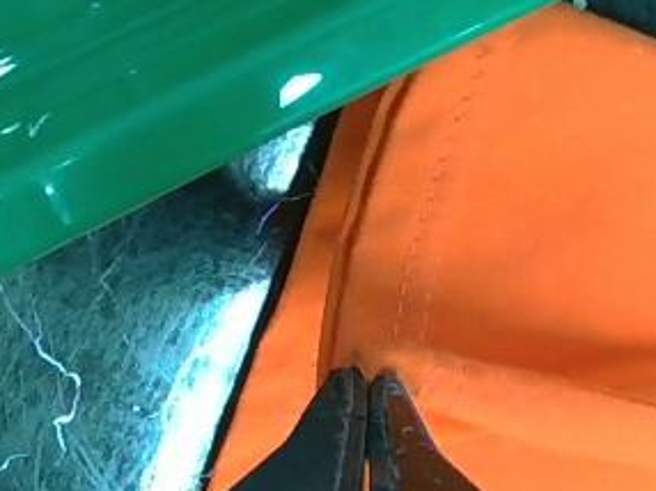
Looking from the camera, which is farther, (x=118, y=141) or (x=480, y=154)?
(x=480, y=154)

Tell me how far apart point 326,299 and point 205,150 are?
7.3cm

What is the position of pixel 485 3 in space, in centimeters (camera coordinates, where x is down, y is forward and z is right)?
(-3.1, 11.6, 2.1)

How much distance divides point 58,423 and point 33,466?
0.037 feet

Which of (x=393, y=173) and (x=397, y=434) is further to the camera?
(x=393, y=173)

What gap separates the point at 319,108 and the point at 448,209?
0.074 metres

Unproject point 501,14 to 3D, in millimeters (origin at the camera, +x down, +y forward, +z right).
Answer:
(-30, 117, 23)

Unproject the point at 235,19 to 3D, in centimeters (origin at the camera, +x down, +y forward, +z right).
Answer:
(-4.0, 16.4, -1.6)

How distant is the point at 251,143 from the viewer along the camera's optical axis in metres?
0.116

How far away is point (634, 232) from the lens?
196 millimetres

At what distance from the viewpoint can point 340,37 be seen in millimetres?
114

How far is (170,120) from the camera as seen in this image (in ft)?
0.368

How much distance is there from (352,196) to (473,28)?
6.9cm

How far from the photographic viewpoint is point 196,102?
0.112 m

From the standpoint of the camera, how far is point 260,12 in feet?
0.534

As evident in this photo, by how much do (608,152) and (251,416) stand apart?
97 millimetres

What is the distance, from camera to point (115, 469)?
0.195 m

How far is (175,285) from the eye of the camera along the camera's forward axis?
0.185m

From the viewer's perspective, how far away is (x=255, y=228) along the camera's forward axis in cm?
18.5
